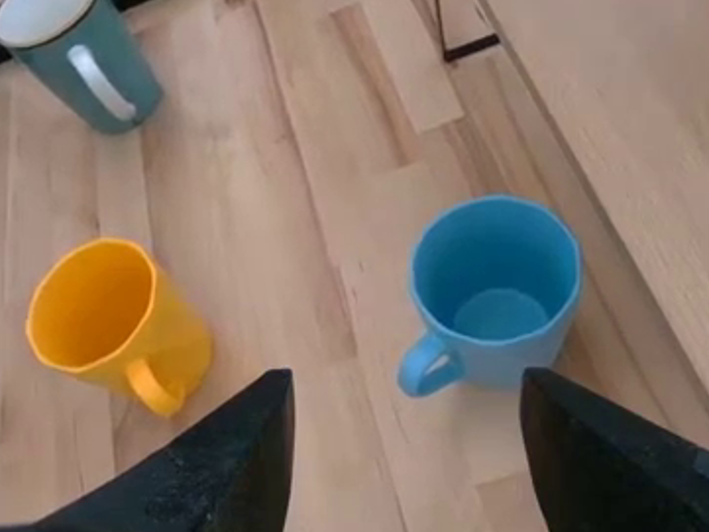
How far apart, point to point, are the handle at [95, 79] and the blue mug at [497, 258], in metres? I'd say 0.358 metres.
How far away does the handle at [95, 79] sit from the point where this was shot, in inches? That's 20.3 inches.
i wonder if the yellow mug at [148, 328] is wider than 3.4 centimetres Yes.
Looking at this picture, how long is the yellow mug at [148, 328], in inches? Approximately 4.7 inches.
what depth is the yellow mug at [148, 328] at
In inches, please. About 14.8 inches from the camera.
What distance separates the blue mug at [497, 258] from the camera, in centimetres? Approximately 38.6 centimetres.
